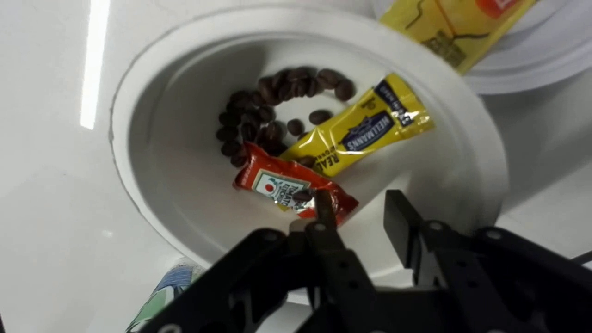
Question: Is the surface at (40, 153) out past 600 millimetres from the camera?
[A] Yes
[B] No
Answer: B

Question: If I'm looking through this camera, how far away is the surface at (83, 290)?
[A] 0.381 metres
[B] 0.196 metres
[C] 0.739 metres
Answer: A

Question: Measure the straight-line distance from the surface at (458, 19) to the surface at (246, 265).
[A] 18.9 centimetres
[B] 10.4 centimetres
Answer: B

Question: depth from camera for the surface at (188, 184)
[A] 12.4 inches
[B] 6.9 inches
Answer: B

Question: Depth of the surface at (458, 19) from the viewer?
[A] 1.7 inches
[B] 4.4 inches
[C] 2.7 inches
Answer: B

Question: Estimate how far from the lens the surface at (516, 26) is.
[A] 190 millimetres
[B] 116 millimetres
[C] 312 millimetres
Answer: B

